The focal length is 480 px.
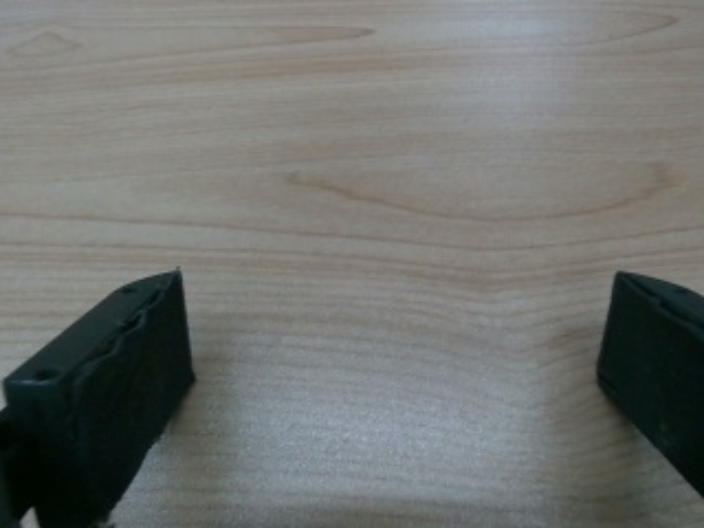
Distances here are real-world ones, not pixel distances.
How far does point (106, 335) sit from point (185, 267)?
0.048 metres

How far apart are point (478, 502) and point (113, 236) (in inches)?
3.89

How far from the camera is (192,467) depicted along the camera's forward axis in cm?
9.0

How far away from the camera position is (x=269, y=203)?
11.8 centimetres

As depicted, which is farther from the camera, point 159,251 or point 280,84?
point 280,84

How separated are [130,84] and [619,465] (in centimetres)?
15.4

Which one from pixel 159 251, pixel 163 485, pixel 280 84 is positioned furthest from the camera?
pixel 280 84

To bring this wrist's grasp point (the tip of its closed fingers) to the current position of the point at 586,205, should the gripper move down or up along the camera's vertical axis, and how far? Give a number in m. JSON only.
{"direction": "up", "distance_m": 0.021}

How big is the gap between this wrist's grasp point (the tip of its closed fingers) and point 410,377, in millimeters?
22

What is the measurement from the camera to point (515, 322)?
4.04 inches

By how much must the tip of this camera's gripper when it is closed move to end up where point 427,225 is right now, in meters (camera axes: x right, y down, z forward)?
(0.009, -0.016, 0.002)

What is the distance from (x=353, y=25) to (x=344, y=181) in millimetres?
62

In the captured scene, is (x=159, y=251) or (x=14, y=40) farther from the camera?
(x=14, y=40)

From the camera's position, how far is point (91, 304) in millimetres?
106

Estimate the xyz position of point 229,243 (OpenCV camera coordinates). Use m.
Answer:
(-0.029, -0.005, 0.113)

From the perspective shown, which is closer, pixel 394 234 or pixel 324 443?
pixel 324 443

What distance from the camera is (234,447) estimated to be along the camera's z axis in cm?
9.2

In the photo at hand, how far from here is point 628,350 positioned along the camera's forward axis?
0.252 feet

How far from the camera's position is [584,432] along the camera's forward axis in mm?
92

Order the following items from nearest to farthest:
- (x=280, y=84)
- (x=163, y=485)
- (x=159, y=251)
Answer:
(x=163, y=485), (x=159, y=251), (x=280, y=84)

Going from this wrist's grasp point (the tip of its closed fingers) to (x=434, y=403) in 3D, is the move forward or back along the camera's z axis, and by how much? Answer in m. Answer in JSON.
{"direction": "back", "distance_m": 0.017}

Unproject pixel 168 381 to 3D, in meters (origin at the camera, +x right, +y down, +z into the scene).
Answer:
(-0.030, 0.019, 0.077)

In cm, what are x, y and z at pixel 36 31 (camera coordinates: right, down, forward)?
(-10.0, -7.4, 15.1)

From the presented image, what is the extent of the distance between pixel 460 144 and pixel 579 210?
0.112 ft

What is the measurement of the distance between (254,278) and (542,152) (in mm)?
81

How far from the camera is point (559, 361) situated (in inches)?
3.88

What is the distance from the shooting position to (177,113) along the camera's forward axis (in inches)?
5.26
